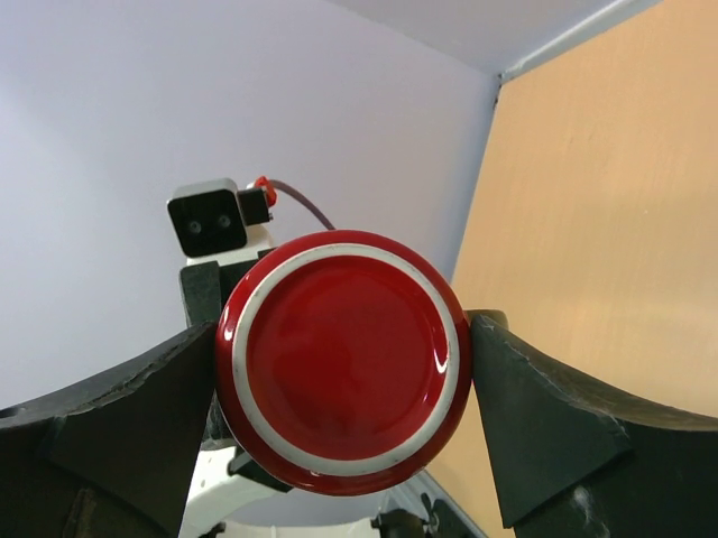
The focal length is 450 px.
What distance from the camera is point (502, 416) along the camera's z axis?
0.111m

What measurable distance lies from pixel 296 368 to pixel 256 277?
0.098 ft

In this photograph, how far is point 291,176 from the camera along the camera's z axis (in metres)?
0.747

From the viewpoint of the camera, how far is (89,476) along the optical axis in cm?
7.9

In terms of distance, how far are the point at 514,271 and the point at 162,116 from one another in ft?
1.930

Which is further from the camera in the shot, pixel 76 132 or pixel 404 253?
pixel 76 132

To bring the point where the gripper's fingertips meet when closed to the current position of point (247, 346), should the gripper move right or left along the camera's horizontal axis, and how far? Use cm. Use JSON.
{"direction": "left", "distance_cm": 2.8}

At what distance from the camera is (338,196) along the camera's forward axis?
773mm

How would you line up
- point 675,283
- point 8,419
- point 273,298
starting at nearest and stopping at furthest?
1. point 8,419
2. point 273,298
3. point 675,283

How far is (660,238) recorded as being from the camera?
17.82 inches

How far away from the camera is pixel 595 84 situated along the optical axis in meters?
0.599

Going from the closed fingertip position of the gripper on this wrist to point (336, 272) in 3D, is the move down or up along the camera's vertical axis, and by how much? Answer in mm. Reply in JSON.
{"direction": "up", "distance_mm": 19}

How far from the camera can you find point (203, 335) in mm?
132

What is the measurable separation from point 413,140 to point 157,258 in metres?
0.480

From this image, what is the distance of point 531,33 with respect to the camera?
2.363ft

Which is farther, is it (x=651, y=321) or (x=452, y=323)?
(x=651, y=321)

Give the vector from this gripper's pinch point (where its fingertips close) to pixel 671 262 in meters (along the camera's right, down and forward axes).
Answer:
(0.313, -0.028, 0.285)

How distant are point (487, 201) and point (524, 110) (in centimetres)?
16.1

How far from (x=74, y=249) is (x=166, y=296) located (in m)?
0.147

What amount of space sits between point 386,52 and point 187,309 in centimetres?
69.6

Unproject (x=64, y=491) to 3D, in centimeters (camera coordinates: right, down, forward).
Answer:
(-4.9, 3.6, 7.3)

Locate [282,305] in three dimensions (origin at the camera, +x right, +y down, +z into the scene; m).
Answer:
(-0.024, 0.010, 0.134)

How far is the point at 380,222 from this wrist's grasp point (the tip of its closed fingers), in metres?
0.660

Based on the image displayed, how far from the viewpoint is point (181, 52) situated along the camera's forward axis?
67.9 cm

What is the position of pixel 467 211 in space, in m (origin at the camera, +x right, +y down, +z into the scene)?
(0.202, -0.116, 0.845)

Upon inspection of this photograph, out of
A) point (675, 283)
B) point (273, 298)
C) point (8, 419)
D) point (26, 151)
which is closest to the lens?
point (8, 419)

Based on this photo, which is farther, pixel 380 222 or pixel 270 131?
pixel 380 222
